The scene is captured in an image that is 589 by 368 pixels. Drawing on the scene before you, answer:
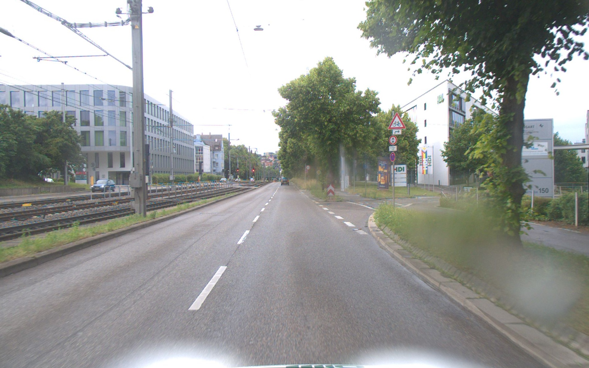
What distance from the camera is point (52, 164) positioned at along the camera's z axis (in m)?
53.0

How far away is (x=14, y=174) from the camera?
49860mm

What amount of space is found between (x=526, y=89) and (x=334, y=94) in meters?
30.4

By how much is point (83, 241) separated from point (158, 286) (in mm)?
4865

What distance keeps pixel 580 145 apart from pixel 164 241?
38.1 m

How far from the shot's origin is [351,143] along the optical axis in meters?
37.2

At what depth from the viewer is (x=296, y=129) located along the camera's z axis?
39.0 m

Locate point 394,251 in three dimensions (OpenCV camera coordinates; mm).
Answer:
(2042, 1442, 10632)

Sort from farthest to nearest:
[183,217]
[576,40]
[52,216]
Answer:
1. [52,216]
2. [183,217]
3. [576,40]

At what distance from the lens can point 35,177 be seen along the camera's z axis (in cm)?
5390

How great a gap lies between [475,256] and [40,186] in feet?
171

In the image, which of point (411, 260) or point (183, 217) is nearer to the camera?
point (411, 260)

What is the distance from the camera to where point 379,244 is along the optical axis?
12.1 meters

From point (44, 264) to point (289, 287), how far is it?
4826 millimetres

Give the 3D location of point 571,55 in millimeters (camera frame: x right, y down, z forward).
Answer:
(4033, -1769, 7327)

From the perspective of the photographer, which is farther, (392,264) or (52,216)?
(52,216)

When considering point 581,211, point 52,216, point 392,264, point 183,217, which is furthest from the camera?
point 52,216

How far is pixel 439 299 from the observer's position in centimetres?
658

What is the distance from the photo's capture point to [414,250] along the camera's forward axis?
10.2m

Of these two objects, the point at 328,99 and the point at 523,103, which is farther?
the point at 328,99

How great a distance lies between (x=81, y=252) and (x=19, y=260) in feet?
6.41

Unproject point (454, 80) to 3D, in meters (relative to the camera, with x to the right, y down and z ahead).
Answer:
(3.15, -1.95, 10.05)

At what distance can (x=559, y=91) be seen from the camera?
7386 millimetres
